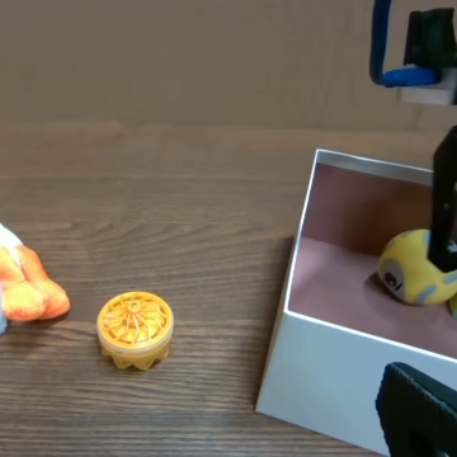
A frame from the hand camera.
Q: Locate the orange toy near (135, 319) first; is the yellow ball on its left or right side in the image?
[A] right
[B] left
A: [A]
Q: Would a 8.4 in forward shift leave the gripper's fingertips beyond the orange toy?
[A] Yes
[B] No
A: [A]
